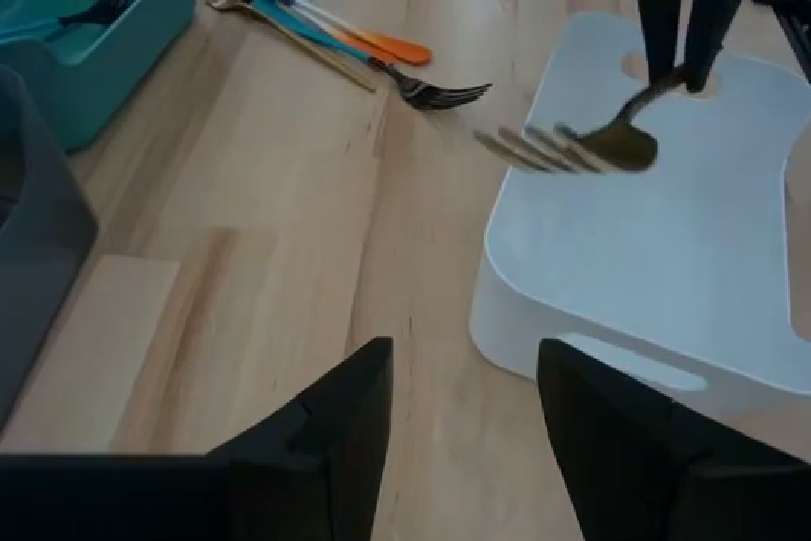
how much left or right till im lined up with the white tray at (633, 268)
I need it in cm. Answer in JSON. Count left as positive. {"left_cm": -11}
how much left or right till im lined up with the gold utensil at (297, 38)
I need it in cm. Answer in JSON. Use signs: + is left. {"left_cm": 11}
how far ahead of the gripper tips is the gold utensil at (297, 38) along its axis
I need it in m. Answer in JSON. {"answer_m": 0.30}
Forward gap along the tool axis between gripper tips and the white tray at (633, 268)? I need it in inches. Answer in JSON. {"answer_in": 7}
